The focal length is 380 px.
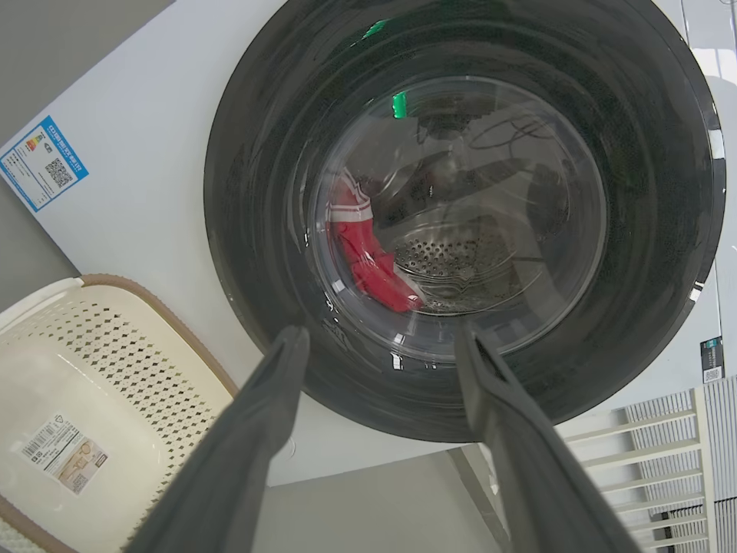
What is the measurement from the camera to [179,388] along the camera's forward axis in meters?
0.494

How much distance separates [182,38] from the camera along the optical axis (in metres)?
0.323

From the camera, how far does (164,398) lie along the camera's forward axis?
498mm

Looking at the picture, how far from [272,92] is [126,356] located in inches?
14.54

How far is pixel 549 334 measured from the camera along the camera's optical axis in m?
0.386

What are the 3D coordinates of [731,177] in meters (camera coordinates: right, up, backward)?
(0.327, 0.089, -0.312)

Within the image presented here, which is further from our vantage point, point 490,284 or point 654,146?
point 490,284

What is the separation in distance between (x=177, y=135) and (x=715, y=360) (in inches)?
24.70

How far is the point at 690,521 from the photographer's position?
1438mm

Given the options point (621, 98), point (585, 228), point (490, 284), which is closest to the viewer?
point (621, 98)

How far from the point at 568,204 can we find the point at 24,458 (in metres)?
0.592

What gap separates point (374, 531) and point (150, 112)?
3.082 feet

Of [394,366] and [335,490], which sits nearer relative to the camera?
[394,366]

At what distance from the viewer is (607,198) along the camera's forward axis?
12.74 inches

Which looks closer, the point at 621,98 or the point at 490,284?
the point at 621,98

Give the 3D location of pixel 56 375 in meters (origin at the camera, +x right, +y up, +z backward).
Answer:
(-0.349, -0.111, -0.436)

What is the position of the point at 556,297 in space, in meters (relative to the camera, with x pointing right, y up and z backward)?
(0.195, -0.022, -0.384)

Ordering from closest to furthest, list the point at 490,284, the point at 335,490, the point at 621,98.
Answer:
1. the point at 621,98
2. the point at 490,284
3. the point at 335,490

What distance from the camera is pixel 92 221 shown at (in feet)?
1.449

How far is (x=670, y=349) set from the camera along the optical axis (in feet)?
1.318

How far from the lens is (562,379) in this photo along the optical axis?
0.390m

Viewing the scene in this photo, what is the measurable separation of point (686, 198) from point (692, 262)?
6.0 centimetres

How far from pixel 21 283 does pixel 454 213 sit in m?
0.491
